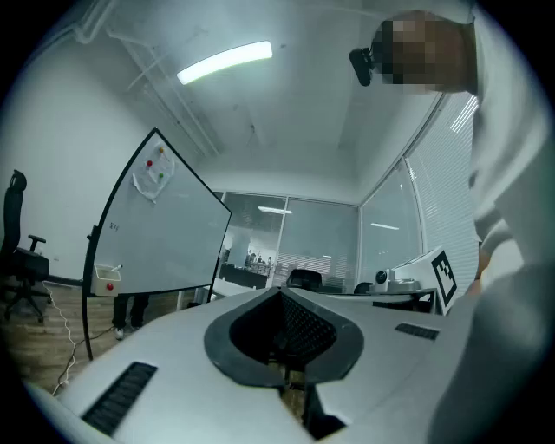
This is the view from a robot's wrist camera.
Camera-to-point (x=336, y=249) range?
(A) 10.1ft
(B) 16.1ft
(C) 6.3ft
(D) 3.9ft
C
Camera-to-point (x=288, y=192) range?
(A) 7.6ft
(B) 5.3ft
A
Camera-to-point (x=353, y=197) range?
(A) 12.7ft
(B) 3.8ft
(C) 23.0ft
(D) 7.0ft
D
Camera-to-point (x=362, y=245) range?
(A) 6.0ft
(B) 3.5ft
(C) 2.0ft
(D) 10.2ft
A
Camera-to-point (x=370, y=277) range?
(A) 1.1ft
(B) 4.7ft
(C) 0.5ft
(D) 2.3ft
B
